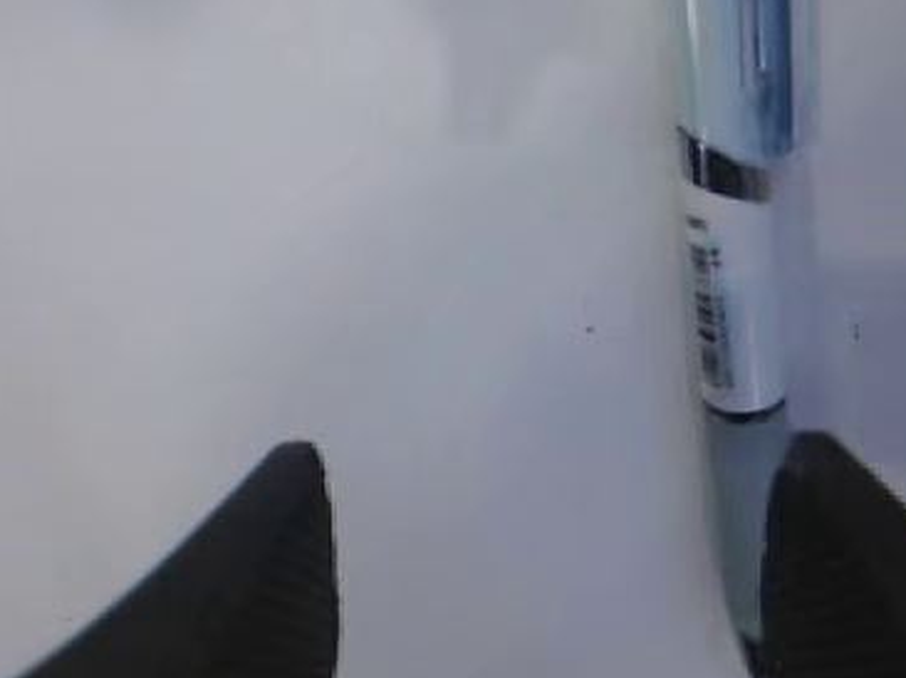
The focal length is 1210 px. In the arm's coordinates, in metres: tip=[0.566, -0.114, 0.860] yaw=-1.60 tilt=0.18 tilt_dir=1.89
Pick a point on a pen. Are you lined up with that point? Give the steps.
Pen: at (733, 201)
Going straight down, the gripper lands at: (599, 221)
Gap right in the image ≈ 0.018 m
Gap up in the image ≈ 0.009 m
Image right, in the arm's axes = (cos(yaw), sin(yaw)) = (cos(-1.60), sin(-1.60)) = (-0.029, -1.000)
Image up, in the arm's axes = (-sin(yaw), cos(yaw)) = (1.000, -0.029)
Move = gap right · image right + gap up · image up = 0.018 · (-0.029, -1.000) + 0.009 · (1.000, -0.029) = (0.008, -0.018) m
Target = tip + move = (0.566, -0.114) + (0.008, -0.018) = (0.574, -0.132) m
Distance to move = √(0.008² + (-0.018)²) = 0.01970 m
Lined up (within 0.02 m)? 0.01970 < 0.02, so yes
